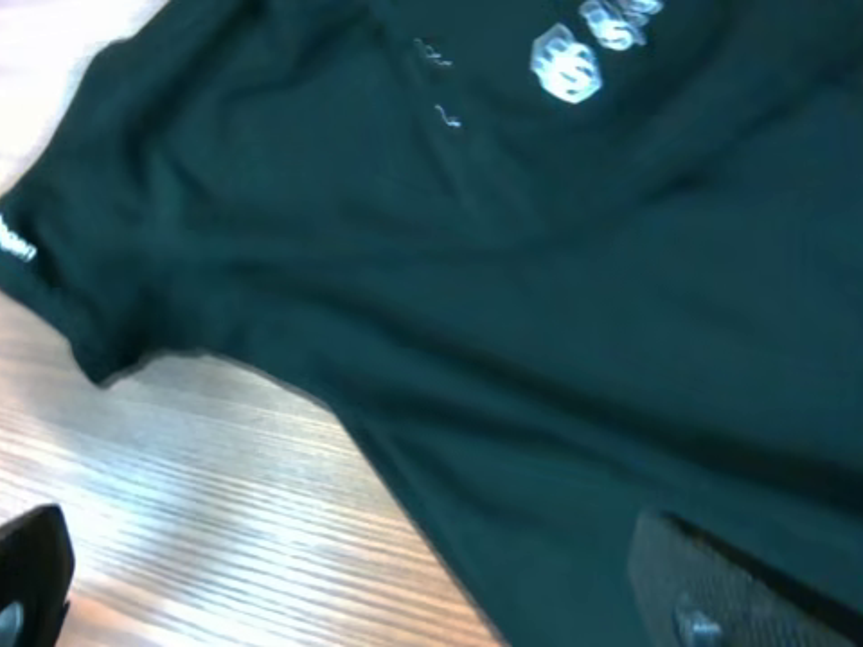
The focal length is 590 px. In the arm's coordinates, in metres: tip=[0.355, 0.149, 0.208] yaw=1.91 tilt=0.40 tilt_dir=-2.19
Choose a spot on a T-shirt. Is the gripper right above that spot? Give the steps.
T-shirt: pixel (545, 221)
Spot straight below the gripper: (464, 348)
Gap right in the picture ≈ 0.039 m
Gap up in the picture ≈ 0.065 m
Picture right, in the arm's axes = (cos(yaw), sin(yaw)) = (cos(1.91), sin(1.91)) = (-0.333, 0.943)
Picture up, in the arm's axes = (-sin(yaw), cos(yaw)) = (-0.943, -0.333)
Move = gap right × picture right + gap up × picture up = 0.039 × (-0.333, 0.943) + 0.065 × (-0.943, -0.333) = (-0.074, 0.015) m
New position = tip + move = (0.355, 0.149) + (-0.074, 0.015) = (0.281, 0.164) m
Distance to move = √((-0.074)² + 0.015²) = 0.076 m
Lined up (within 0.02 m)? 0.076 ≥ 0.02, so no
